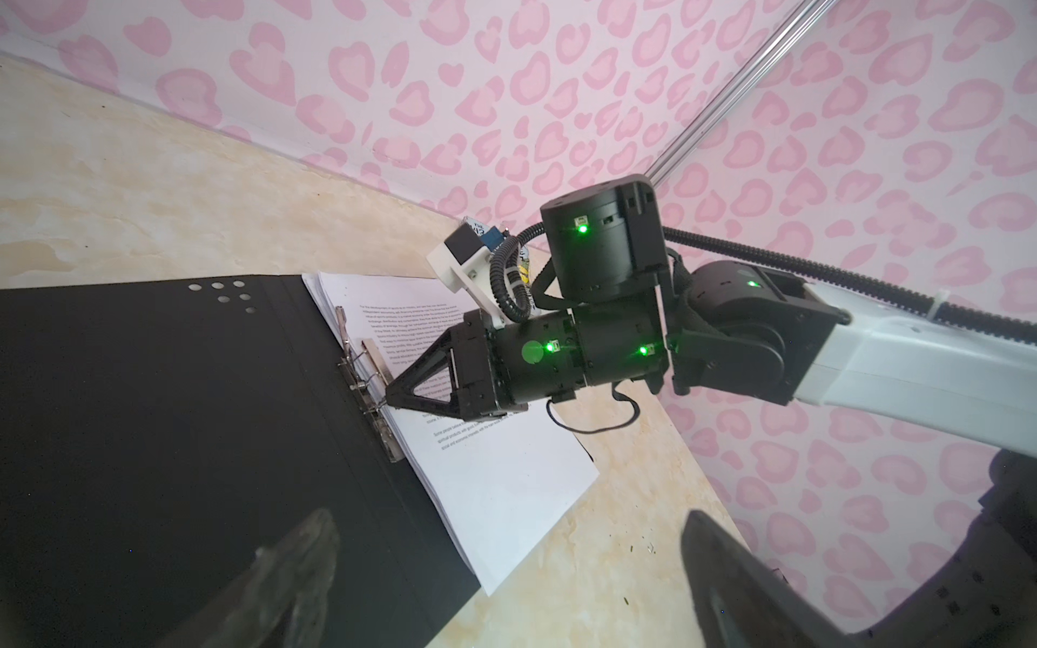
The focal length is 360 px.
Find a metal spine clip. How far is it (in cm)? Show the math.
Position in the image: (372, 406)
Endpoints: (350, 392), (390, 373)
Size in pixels = √((390 - 350)² + (392 - 373)²) = 44 px
True size ≈ 3.7 cm
Distance = focal length · true size / size in pixels = 360 · 3.7 / 44 = 30.3 cm
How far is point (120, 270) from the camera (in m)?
0.274
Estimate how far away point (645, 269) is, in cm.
21.4
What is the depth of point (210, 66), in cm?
40.5
